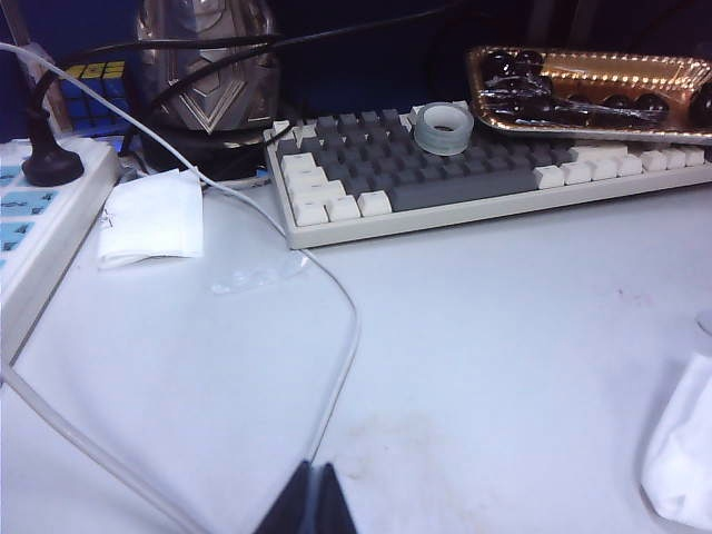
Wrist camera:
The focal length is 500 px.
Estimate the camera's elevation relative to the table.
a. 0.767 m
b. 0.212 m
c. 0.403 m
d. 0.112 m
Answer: b
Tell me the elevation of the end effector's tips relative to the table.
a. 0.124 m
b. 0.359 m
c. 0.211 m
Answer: a
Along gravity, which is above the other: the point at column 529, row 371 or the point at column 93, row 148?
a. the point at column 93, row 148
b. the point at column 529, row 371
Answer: a
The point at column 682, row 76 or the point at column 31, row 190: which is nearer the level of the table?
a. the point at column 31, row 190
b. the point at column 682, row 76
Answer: a
